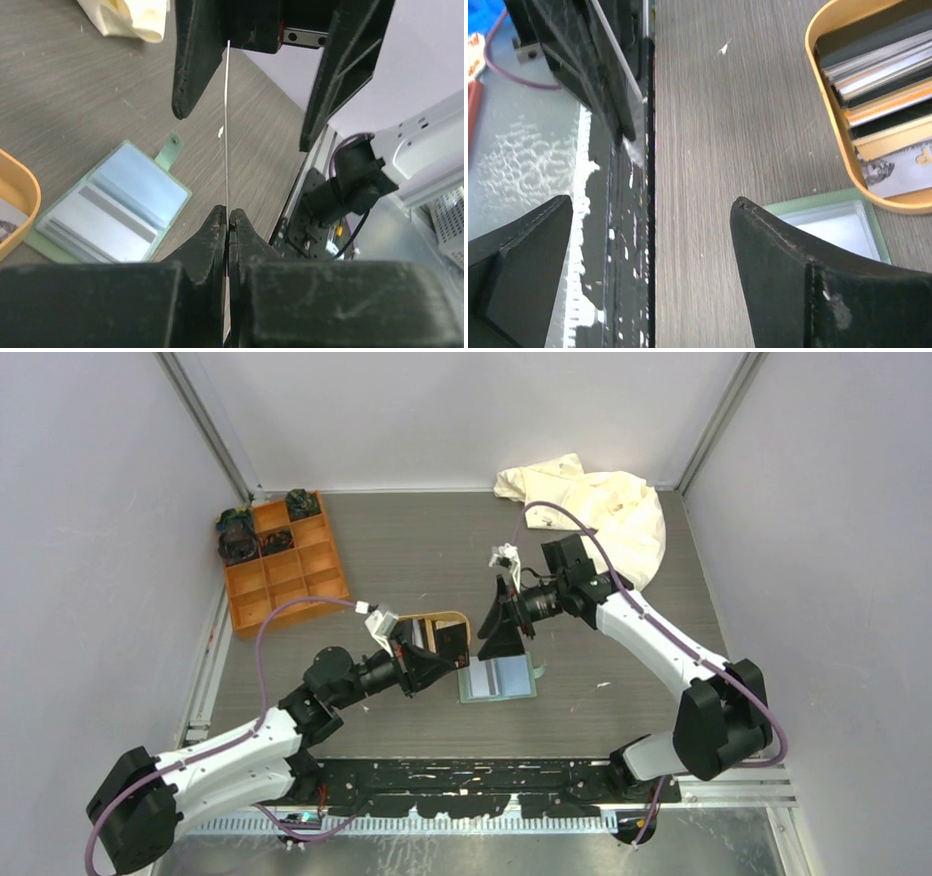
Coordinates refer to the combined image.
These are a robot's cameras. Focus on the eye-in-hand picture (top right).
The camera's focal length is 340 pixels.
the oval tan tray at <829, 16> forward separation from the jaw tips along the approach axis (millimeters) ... 209
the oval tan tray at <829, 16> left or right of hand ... right
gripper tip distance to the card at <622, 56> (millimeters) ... 80
